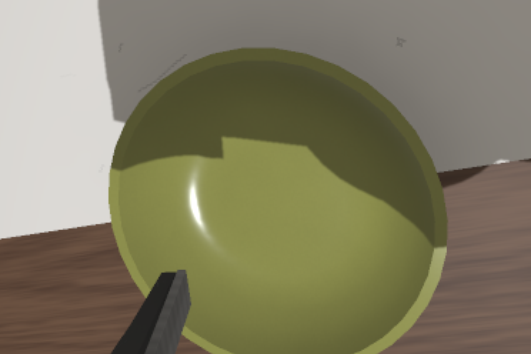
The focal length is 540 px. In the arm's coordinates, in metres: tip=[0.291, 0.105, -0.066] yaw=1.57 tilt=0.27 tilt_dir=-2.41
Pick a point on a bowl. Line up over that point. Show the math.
Bowl: at (280, 209)
Where the gripper would land: (424, 230)
Gap right in the picture ≈ -0.041 m
Gap up in the picture ≈ -0.002 m
Picture right, in the arm's axes = (cos(yaw), sin(yaw)) = (cos(1.57), sin(1.57)) = (0.001, 1.000)
Picture up, in the arm's axes = (-sin(yaw), cos(yaw)) = (-1.000, 0.001)
Move = gap right * picture right + gap up * picture up = -0.041 * (0.001, 1.000) + (-0.002) * (-1.000, 0.001) = (0.002, -0.041) m
Target = tip + move = (0.291, 0.105) + (0.002, -0.041) = (0.293, 0.064) m
Distance to move = sqrt(0.002^2 + (-0.041)^2) = 0.041 m
Lined up already (within 0.02 m)? 0.041 >= 0.02, so no
